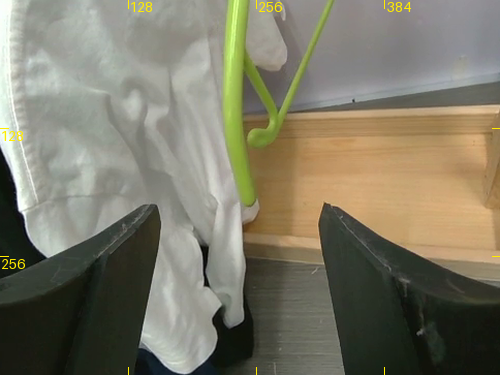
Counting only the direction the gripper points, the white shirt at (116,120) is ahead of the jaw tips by 5 inches.
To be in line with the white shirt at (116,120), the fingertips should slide 3 inches to the left.
